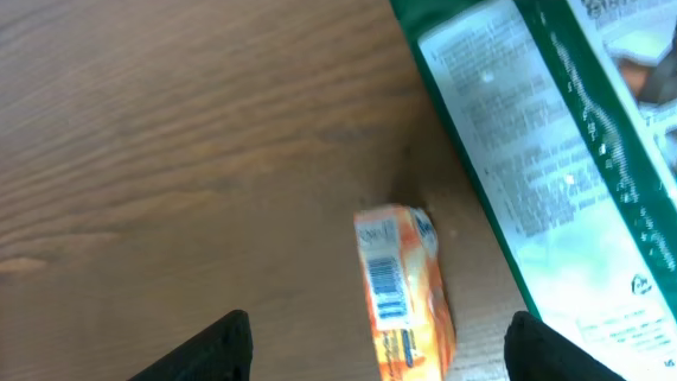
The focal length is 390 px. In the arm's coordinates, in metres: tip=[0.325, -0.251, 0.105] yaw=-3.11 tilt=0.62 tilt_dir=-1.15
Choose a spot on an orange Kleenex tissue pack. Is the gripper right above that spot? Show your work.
Orange Kleenex tissue pack: at (397, 242)
Spot straight below the gripper: (412, 298)
Offset right in the image: about -0.005 m
Offset up in the image: about 0.022 m
Image right, in the arm's axes = (cos(yaw), sin(yaw)) = (cos(-3.11), sin(-3.11)) = (-1.000, -0.032)
Image up, in the arm's axes = (-sin(yaw), cos(yaw)) = (0.032, -1.000)
Move = offset right * image right + offset up * image up = -0.005 * (-1.000, -0.032) + 0.022 * (0.032, -1.000) = (0.006, -0.022) m
New position = tip + move = (0.325, -0.251) + (0.006, -0.022) = (0.331, -0.273) m
Length of the move = sqrt(0.006^2 + (-0.022)^2) = 0.023 m
Lined up (within 0.02 m)? 0.023 >= 0.02, so no
